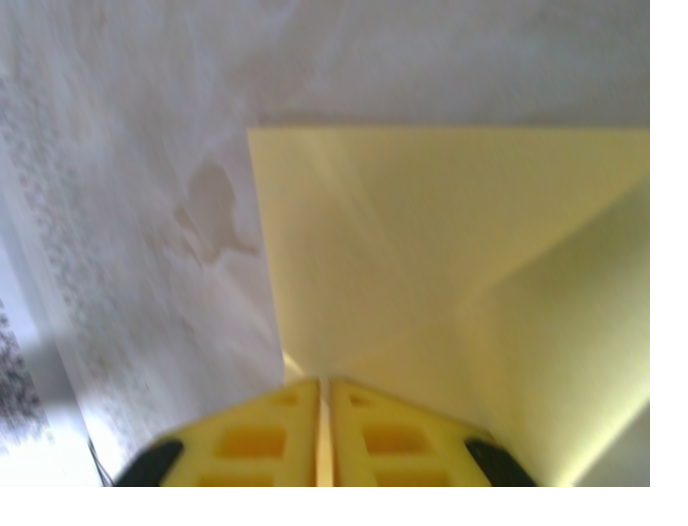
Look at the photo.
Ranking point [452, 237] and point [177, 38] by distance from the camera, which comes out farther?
point [177, 38]
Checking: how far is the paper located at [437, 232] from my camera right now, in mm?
62 millimeters
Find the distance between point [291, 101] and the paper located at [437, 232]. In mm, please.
39 millimeters
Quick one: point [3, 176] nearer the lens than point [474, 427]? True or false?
false
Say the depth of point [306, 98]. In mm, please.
74 millimeters
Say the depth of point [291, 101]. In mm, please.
77 millimeters
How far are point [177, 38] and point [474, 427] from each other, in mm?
109 millimeters
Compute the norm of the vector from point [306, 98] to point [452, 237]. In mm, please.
37 millimeters
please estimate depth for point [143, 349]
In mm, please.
209 millimeters
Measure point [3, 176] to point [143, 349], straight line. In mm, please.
482 millimeters
